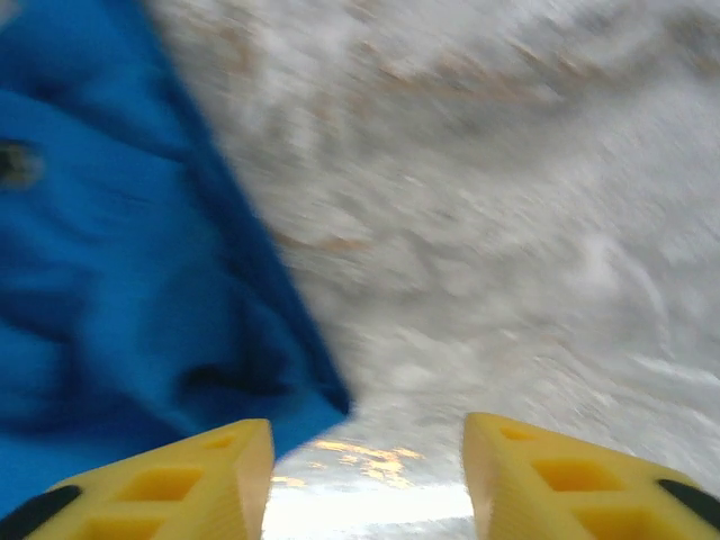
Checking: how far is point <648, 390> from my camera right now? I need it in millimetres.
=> Around 141 mm.
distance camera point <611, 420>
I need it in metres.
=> Around 0.143 m.
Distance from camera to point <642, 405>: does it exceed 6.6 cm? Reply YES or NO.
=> YES.
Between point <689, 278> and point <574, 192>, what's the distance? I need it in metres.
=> Around 0.045 m.
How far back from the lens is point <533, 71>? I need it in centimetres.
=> Around 14.7 cm.
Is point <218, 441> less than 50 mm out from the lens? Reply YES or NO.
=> NO.
